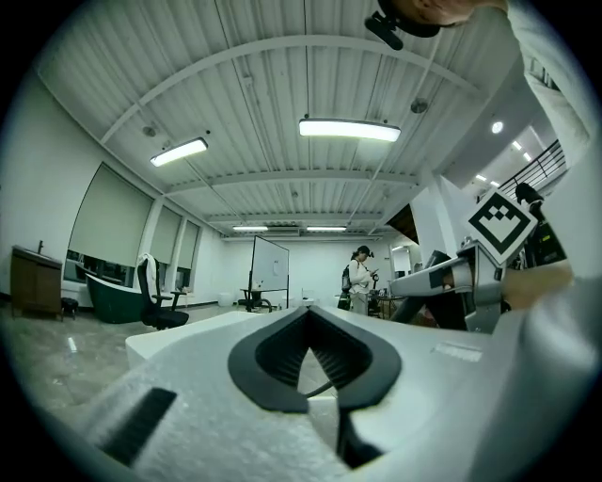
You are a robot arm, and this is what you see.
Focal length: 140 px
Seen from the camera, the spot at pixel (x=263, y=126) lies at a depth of 1.59 meters.
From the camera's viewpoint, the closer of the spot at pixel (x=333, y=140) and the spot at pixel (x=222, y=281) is the spot at pixel (x=333, y=140).
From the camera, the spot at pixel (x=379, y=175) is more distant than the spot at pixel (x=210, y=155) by 0.38 meters.
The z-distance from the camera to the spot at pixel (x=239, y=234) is 5.21 meters.
